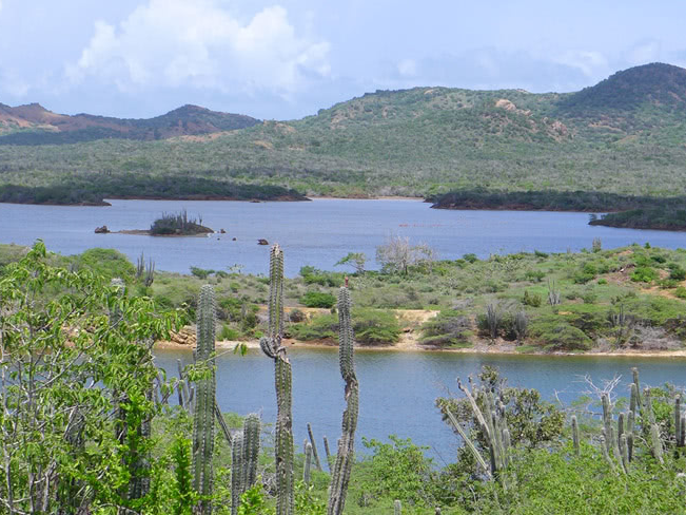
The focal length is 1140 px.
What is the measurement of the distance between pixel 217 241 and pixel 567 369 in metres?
42.8

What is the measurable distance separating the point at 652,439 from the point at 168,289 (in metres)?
26.5

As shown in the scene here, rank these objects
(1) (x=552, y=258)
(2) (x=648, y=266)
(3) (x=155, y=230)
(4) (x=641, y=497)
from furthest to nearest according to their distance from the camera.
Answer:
(3) (x=155, y=230) → (1) (x=552, y=258) → (2) (x=648, y=266) → (4) (x=641, y=497)

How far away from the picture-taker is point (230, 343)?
35.8 m

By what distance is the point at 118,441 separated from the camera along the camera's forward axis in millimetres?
8814

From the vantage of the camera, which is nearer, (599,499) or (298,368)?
(599,499)

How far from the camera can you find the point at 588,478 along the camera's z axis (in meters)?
13.3

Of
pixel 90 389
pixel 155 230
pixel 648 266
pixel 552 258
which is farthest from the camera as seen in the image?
pixel 155 230

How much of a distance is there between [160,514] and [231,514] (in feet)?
2.44

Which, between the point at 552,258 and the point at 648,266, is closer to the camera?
the point at 648,266

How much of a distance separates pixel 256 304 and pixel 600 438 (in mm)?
23612

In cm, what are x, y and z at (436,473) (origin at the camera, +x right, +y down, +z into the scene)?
(160, 368, 1941)

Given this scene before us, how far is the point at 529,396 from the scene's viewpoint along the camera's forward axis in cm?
2134

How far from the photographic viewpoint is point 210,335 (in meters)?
9.56

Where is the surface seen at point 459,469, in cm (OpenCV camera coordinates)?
(198, 358, 1925)

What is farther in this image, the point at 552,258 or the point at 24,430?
the point at 552,258

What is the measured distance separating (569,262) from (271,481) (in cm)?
3705

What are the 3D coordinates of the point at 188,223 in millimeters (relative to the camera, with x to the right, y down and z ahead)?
(-10656, -2361, 79314)

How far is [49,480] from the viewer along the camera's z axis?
8.67 metres

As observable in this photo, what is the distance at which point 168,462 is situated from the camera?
9.74 m

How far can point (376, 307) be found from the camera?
136ft

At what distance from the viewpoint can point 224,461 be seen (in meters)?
16.0

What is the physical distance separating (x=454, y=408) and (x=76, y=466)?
45.4 feet
